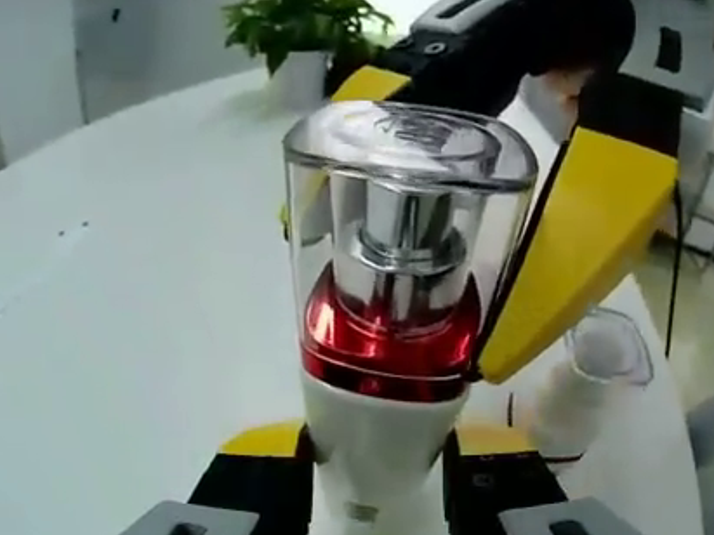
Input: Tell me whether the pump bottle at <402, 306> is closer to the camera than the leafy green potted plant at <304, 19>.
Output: Yes
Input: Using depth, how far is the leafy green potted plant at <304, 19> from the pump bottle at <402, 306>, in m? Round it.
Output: I get 0.75 m.
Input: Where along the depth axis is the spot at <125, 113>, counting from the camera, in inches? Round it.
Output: That's 32 in.
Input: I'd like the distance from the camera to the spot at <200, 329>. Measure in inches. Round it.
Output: It's 9 in away.
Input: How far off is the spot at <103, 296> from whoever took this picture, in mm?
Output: I'd estimate 253 mm.
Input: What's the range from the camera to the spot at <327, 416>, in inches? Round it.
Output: I'd say 3 in.
